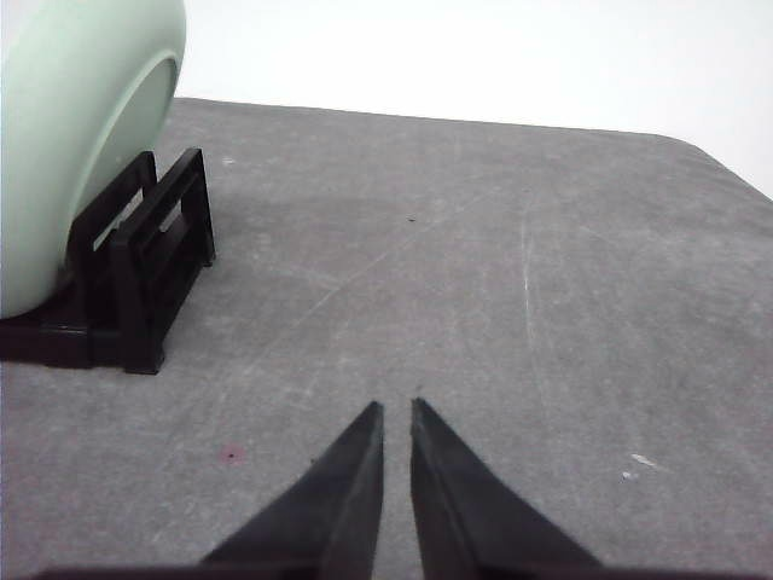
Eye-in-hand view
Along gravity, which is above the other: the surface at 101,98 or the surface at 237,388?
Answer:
the surface at 101,98
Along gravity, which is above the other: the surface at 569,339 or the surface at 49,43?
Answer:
the surface at 49,43
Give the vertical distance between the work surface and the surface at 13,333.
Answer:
2.0 cm
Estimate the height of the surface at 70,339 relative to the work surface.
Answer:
1.8 cm
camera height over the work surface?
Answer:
20.4 cm
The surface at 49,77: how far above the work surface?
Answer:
14.8 cm
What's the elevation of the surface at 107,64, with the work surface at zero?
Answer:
14.7 cm
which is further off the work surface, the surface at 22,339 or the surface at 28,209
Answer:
the surface at 28,209
